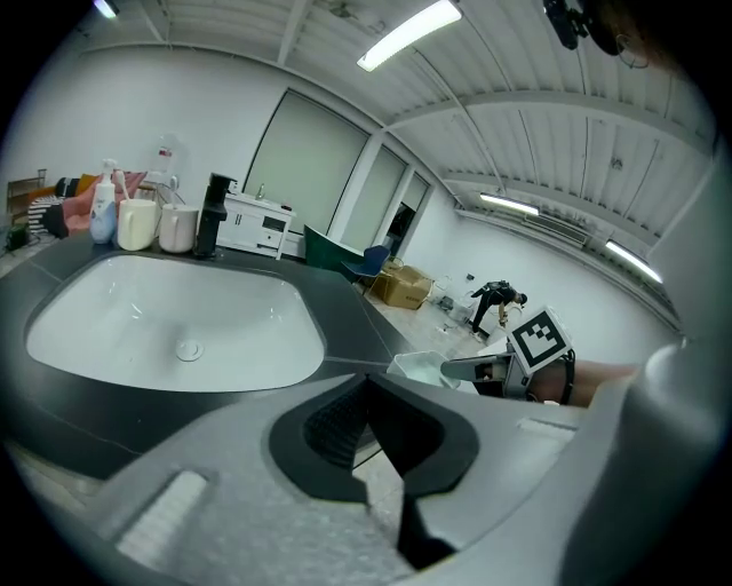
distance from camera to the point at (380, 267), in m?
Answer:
2.369 m.
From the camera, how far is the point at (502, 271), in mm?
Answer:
3824 mm.
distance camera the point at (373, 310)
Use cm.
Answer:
42.4 cm.
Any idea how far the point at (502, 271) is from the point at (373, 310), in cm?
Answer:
497.0 cm.
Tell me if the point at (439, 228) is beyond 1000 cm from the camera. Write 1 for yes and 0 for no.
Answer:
0
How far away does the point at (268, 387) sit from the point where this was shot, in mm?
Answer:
148 mm.
